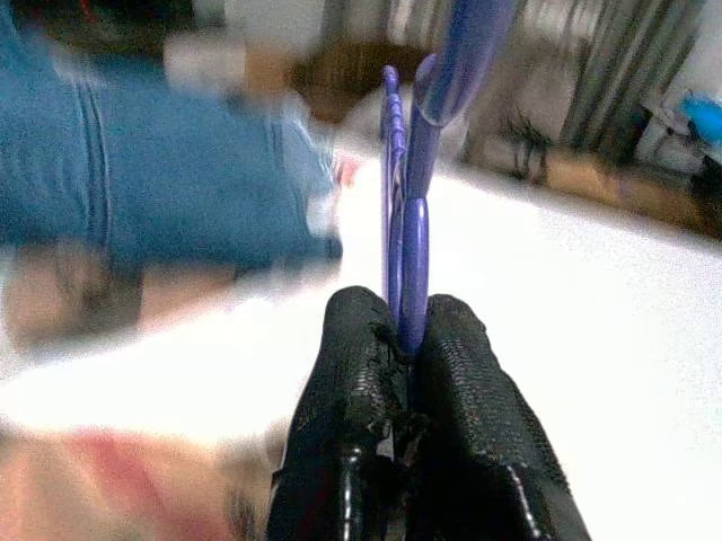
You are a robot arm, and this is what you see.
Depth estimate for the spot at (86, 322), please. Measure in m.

The camera is 0.210 meters from the spot at (86, 322).

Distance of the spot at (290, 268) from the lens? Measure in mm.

Approximately 239 millimeters.

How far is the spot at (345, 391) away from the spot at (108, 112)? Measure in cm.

My estimate is 25.4 centimeters.

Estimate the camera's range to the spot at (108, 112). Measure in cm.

It's about 25.0 centimeters away.

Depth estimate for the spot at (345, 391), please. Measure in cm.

Roughly 6.2 centimeters from the viewpoint.

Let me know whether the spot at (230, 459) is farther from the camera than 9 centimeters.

Yes.

